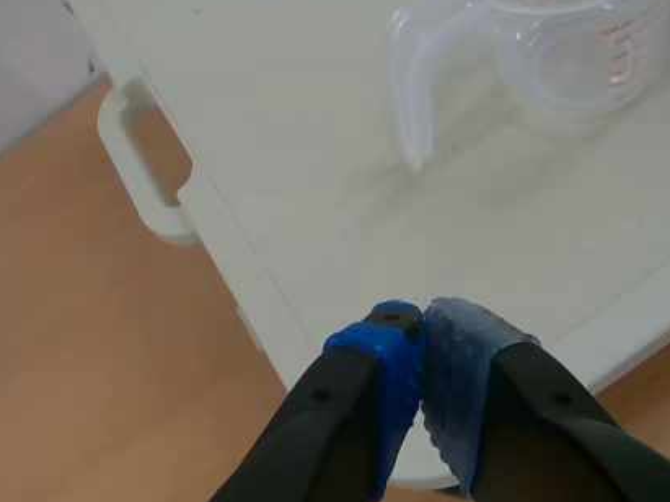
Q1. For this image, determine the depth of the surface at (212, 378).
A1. Around 0.568 metres

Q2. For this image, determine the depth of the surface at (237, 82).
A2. Around 0.398 metres

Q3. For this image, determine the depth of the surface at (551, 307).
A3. Around 0.271 metres

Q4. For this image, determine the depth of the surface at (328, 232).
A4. Around 0.327 metres

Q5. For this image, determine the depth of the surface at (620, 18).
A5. Around 0.246 metres

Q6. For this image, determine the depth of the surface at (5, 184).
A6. Around 0.779 metres

